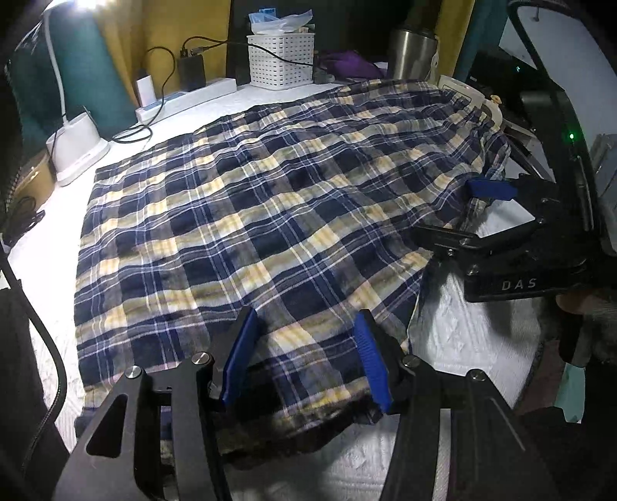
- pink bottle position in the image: Not in view
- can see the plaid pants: True
